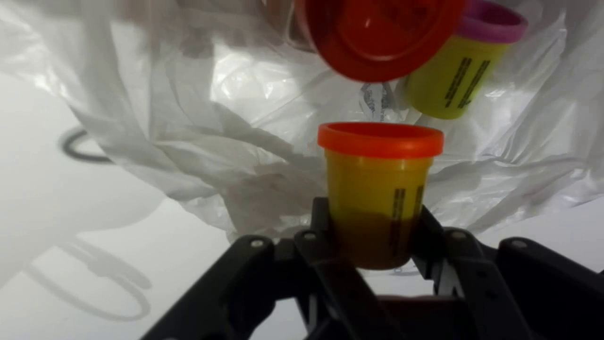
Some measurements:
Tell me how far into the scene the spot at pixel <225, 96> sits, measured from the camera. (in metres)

0.184m from the camera.

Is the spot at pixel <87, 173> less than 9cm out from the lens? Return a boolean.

False

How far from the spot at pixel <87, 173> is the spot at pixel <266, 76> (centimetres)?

12.6cm

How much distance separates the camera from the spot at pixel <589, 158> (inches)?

7.6in or so.

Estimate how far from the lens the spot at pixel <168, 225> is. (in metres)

The spot at pixel <168, 225> sits about 0.246m away.

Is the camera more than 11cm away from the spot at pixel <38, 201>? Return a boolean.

True

